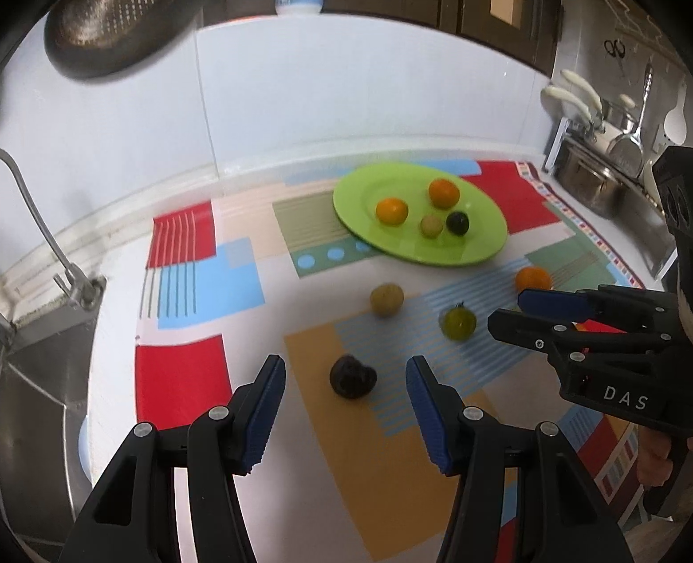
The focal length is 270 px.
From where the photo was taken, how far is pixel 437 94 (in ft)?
1.100

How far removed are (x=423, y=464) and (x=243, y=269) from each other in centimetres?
23.2

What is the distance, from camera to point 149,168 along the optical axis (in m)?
0.261

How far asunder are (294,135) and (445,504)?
41.4 cm

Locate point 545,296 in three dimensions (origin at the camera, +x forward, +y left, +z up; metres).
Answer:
(0.143, -0.130, -0.008)

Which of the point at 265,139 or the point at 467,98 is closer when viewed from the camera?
the point at 265,139

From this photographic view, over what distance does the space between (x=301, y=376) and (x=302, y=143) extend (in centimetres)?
29.6

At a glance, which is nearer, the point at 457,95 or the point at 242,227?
the point at 242,227

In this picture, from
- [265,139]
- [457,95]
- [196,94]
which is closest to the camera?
[196,94]

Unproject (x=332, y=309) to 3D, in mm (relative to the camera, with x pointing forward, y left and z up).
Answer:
(230, 12, -24)

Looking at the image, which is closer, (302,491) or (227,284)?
(302,491)

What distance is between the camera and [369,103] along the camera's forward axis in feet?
1.049

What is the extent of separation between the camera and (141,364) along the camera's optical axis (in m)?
0.168

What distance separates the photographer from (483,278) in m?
0.260

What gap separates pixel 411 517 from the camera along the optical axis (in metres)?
0.120

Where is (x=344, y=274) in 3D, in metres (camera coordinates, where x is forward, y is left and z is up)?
(0.257, 0.001, 0.007)

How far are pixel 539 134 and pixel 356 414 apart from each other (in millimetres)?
695

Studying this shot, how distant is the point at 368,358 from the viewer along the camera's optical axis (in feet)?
0.655

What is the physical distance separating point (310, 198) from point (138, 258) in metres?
0.240

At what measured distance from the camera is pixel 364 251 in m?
0.278

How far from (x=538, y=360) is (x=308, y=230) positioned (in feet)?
0.896

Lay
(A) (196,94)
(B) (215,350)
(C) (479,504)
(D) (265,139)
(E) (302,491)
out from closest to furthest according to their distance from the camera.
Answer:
(C) (479,504) < (E) (302,491) < (B) (215,350) < (A) (196,94) < (D) (265,139)

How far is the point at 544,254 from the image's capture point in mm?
295
